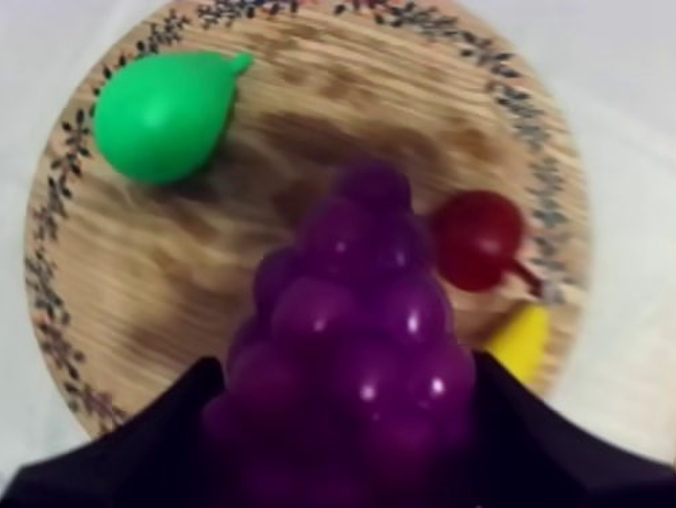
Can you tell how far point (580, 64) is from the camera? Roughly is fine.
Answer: 11 in
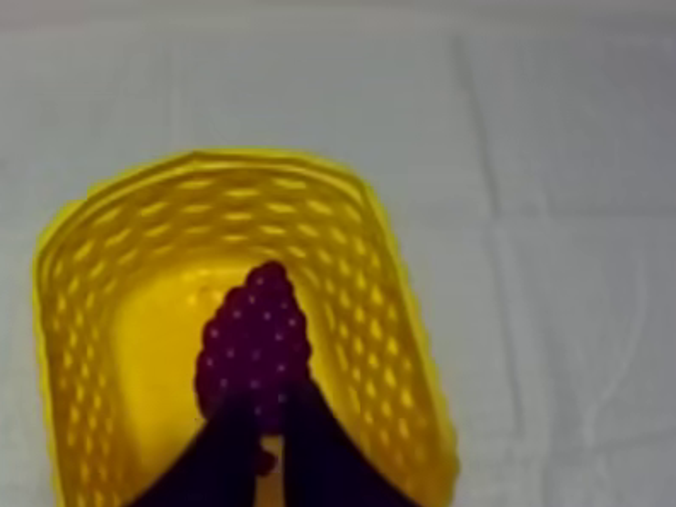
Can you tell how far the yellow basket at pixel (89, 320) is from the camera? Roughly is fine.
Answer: 14 in
